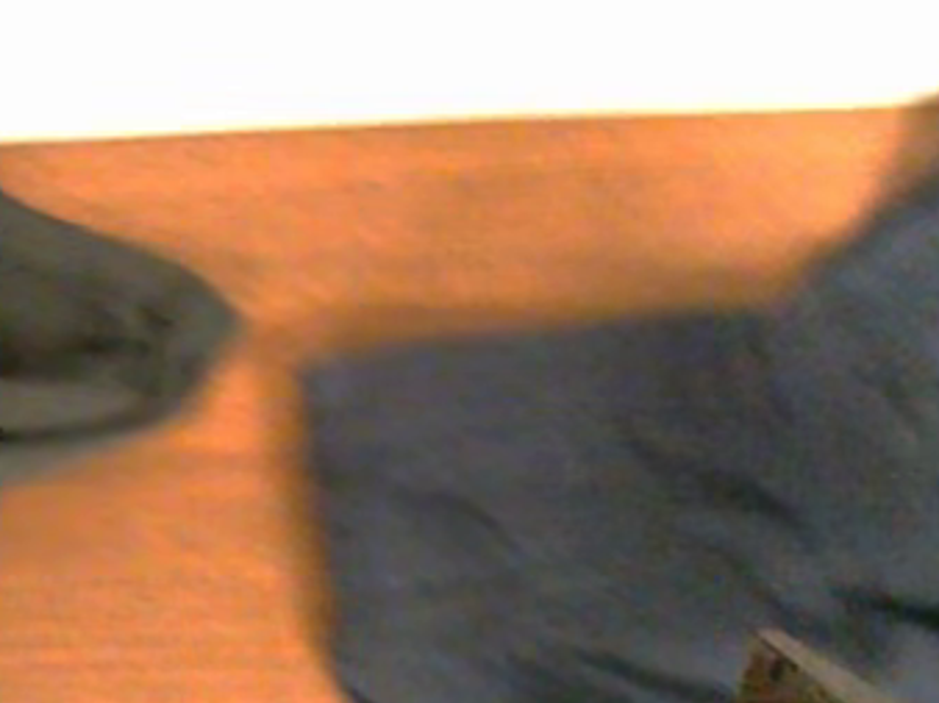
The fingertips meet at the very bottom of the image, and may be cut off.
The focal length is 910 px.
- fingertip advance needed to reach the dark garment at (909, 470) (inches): 10
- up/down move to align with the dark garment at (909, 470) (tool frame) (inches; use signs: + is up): -5
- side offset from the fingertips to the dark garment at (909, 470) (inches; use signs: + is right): +9
